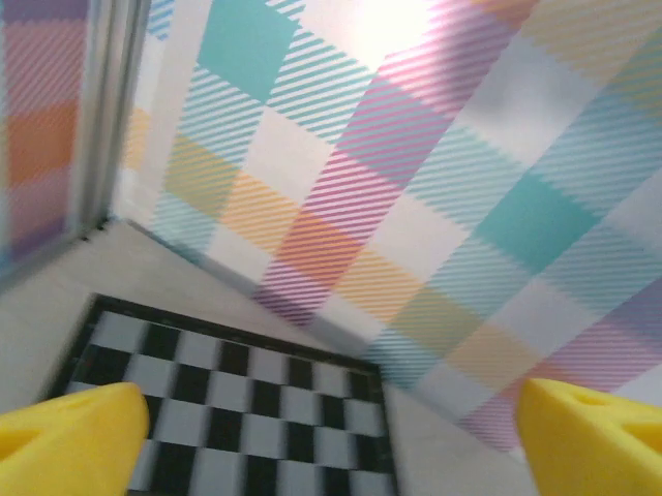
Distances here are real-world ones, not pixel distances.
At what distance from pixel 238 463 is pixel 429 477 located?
0.845ft

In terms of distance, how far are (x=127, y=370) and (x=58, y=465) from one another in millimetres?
359

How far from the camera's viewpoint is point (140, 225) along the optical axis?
580 millimetres

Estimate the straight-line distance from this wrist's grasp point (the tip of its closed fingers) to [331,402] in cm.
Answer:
39.4

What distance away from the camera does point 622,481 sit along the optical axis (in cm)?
6.2

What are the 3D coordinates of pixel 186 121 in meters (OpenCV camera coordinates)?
(-0.163, -0.151, 0.477)

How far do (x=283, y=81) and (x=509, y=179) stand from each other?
0.250 m

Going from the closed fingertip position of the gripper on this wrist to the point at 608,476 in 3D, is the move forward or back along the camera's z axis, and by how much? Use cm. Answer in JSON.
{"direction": "back", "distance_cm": 2.8}

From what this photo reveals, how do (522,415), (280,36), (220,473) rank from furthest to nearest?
1. (280,36)
2. (220,473)
3. (522,415)

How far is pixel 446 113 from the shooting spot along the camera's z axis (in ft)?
1.280

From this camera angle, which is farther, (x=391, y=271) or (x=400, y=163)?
(x=391, y=271)

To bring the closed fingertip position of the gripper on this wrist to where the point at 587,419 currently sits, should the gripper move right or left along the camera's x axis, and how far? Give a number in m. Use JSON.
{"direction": "right", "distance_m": 0.045}

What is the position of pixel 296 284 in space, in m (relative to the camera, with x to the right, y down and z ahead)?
(-0.039, 0.048, 0.556)

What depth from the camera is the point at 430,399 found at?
1.924 feet

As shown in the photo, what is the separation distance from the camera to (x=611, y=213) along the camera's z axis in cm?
39.2

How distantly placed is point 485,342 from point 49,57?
571 millimetres

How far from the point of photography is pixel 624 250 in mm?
406

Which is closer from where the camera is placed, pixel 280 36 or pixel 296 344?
pixel 280 36

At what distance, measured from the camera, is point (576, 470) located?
73 mm

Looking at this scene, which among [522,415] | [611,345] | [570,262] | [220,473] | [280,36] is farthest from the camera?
[611,345]

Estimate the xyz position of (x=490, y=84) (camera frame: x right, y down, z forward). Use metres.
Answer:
(0.151, -0.150, 0.366)

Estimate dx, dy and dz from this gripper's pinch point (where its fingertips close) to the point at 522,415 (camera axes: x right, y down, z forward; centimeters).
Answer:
(4.4, 0.3, -0.1)

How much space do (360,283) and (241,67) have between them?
28.8cm

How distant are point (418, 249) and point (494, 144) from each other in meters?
0.143

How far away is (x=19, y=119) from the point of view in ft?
1.291

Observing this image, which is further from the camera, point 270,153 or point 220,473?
point 270,153

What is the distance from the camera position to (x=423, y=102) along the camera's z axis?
0.391 meters
